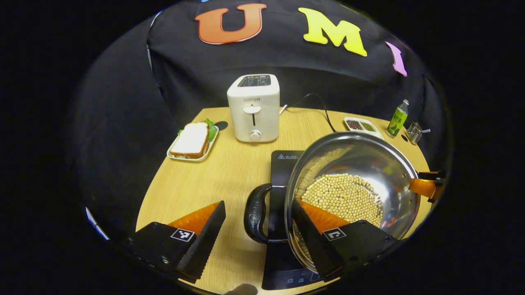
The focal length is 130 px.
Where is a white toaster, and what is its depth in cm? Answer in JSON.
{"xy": [252, 92], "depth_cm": 24.9}
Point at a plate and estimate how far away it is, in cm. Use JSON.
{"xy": [201, 159], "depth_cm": 30.1}
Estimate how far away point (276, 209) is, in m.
0.18
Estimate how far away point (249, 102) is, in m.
0.26
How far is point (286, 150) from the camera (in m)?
0.27
